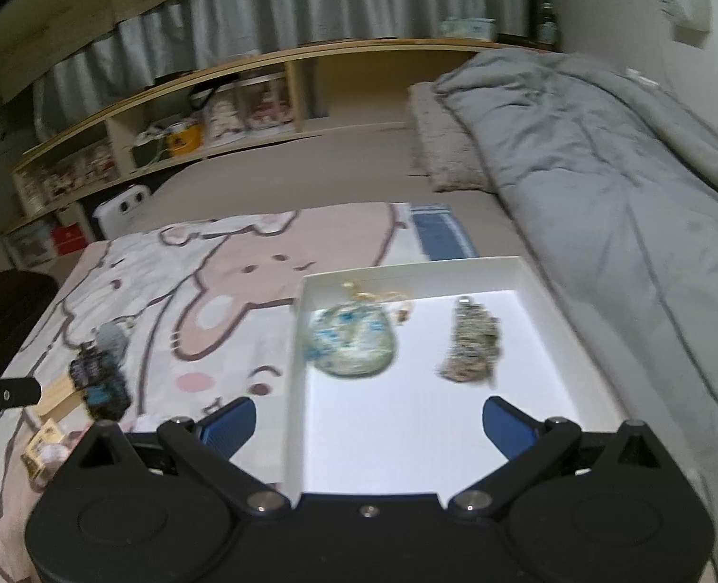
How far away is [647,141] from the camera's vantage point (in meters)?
0.462

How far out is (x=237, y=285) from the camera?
49.4 cm

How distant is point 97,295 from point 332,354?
479mm

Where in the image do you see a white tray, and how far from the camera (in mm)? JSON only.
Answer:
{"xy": [531, 280], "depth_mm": 379}

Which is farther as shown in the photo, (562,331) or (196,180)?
(196,180)

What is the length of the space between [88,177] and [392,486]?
162.3 cm

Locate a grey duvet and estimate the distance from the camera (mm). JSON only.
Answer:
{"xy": [626, 173], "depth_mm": 425}

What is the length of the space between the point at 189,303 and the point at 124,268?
23.2 cm

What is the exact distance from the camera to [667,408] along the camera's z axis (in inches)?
9.39

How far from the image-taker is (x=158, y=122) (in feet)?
3.767

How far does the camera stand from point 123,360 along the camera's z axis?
0.392 meters

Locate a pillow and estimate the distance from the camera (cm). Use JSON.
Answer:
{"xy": [448, 145], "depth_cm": 72.5}

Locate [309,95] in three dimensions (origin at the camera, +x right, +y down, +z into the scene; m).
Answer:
(-0.194, -0.759, 1.205)

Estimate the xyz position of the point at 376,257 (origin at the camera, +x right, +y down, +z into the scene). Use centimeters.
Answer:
(2.5, -4.9, 50.4)

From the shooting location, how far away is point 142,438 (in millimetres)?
76

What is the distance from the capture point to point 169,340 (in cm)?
41.6

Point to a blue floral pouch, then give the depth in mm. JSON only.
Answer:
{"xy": [349, 341], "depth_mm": 351}

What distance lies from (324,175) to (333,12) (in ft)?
2.612

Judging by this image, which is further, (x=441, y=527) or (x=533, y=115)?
(x=533, y=115)

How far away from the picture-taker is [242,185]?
0.827m

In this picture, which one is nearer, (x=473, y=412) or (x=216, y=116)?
(x=473, y=412)
